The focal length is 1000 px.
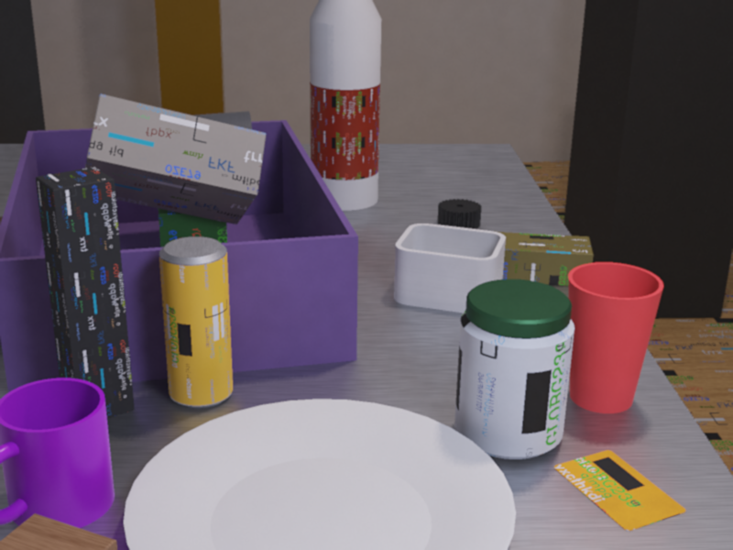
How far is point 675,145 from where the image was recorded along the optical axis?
7.541 feet

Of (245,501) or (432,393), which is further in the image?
(432,393)

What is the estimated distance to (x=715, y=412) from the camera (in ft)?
6.784

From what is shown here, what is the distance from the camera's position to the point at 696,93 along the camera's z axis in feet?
7.393

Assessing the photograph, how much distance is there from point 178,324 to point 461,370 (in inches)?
8.90

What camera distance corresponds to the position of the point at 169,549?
2.100ft

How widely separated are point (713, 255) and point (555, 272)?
4.892 feet

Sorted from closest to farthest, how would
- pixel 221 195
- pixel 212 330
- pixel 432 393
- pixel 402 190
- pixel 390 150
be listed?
1. pixel 212 330
2. pixel 432 393
3. pixel 221 195
4. pixel 402 190
5. pixel 390 150

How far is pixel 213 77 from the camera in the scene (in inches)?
101.86

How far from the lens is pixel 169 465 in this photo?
71.8cm

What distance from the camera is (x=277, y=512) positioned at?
69.3cm

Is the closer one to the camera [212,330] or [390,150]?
[212,330]

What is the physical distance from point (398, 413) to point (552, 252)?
0.348 meters

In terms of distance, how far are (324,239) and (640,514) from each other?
0.338 m

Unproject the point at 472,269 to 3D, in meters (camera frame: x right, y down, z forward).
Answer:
(0.104, -0.005, 0.983)

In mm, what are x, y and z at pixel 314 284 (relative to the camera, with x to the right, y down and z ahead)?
(-45, 8, 869)

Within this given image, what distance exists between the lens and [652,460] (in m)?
0.767

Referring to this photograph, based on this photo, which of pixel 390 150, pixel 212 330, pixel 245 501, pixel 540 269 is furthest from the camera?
pixel 390 150

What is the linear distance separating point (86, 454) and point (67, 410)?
0.202 feet

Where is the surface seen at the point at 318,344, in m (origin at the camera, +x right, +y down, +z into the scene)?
(-0.043, 0.062, 0.893)

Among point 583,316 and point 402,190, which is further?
point 402,190

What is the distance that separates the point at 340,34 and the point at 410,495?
2.147 ft

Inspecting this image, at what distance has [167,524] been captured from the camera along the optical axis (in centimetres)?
66.4
